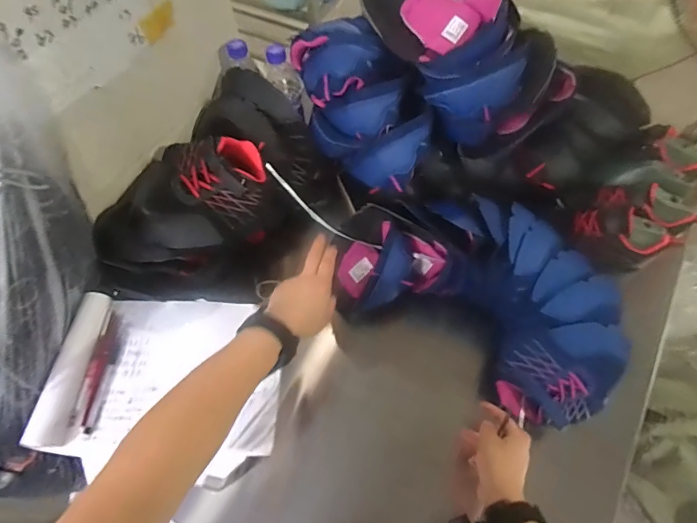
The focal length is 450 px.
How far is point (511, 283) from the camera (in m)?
0.560
